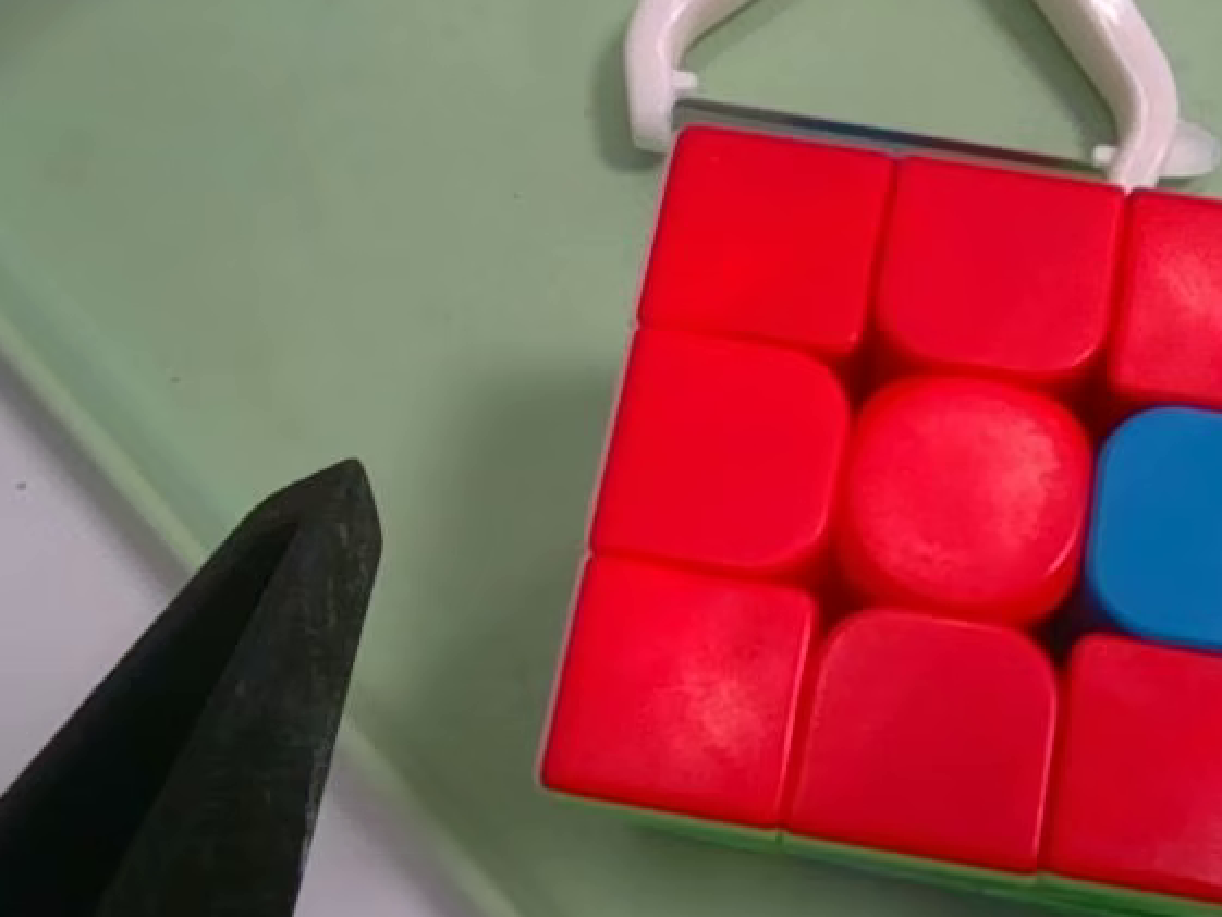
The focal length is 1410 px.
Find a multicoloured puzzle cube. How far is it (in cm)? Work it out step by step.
Position in the image: (955, 526)
Edges: (913, 868), (1024, 171)
Size in the image = sqrt((1024 - 913)**2 + (868 - 171)**2) = 706 px
True size ~ 5.4 cm
Distance from the camera = focal length * true size / size in the image = 1410 * 5.4 / 706 = 10.8 cm
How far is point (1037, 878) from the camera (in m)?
0.100
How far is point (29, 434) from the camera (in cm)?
17.0
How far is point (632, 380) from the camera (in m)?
0.108
